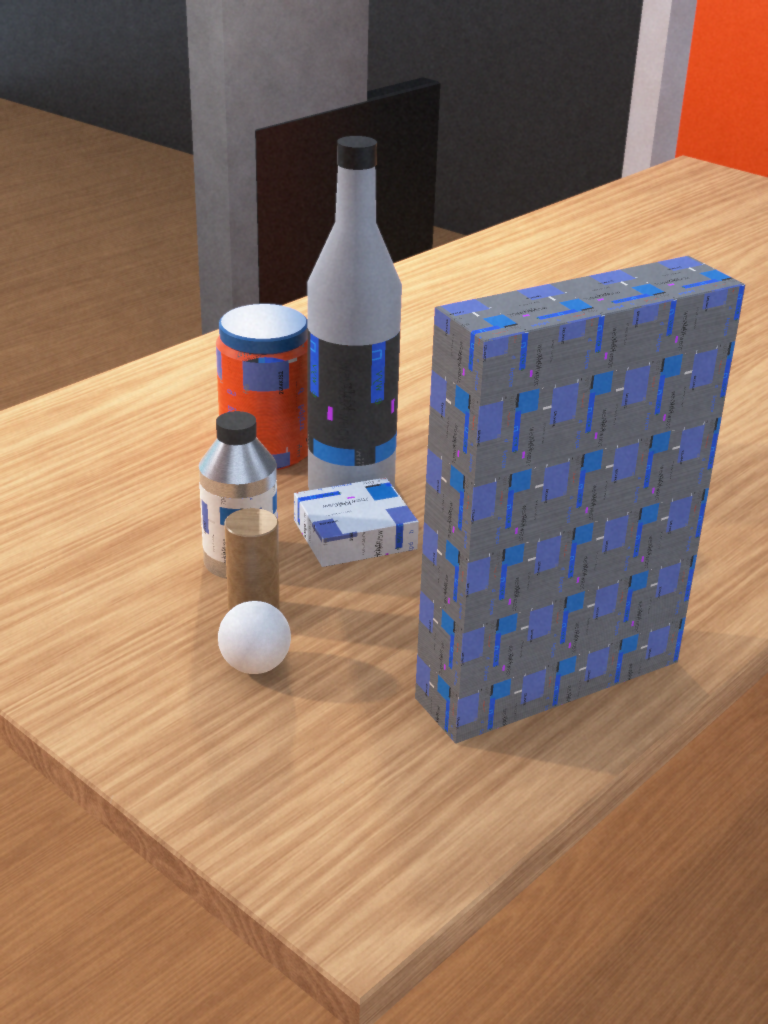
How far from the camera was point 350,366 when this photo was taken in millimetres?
1075

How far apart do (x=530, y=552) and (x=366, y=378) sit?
296 mm

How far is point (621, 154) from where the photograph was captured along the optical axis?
3.850m

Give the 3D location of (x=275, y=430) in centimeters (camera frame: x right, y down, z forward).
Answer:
(-9.4, -7.1, 116.6)

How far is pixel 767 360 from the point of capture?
141.7 centimetres

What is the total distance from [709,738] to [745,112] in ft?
3.343

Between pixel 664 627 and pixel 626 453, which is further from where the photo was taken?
pixel 664 627

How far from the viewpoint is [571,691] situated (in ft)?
3.042

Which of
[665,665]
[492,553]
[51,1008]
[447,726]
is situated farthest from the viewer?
[51,1008]

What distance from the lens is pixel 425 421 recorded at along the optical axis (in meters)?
1.280

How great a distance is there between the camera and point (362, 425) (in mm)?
1104

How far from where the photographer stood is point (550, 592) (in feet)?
2.843

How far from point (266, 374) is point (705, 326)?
0.432 metres

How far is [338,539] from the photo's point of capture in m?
1.057

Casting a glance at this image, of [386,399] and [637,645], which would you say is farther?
[386,399]

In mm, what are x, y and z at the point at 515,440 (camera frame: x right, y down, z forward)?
(77, -42, 786)

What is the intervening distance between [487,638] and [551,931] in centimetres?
119.3
